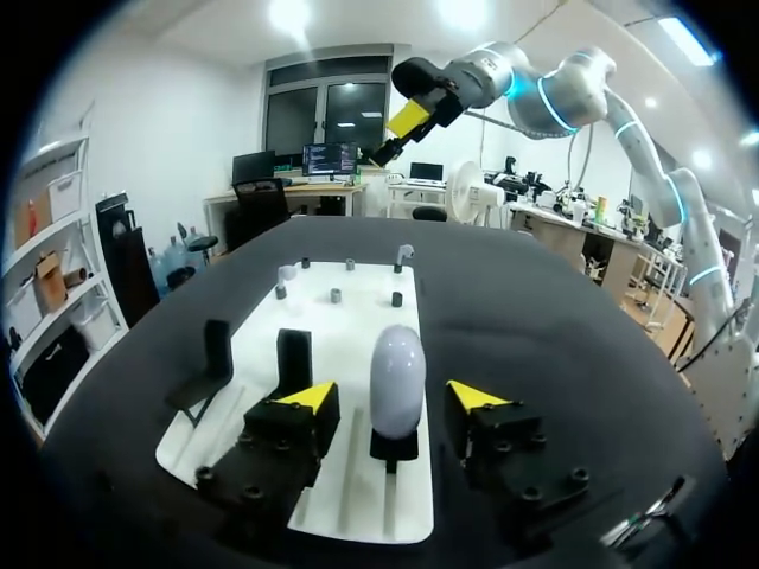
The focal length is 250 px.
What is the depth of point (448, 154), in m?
2.43
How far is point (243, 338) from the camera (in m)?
0.18
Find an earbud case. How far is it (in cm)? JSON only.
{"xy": [397, 377], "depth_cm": 9.2}
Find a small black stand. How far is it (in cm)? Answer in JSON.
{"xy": [394, 446], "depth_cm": 9.1}
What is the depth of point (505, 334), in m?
0.21
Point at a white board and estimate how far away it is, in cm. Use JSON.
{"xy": [350, 326], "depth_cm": 20.6}
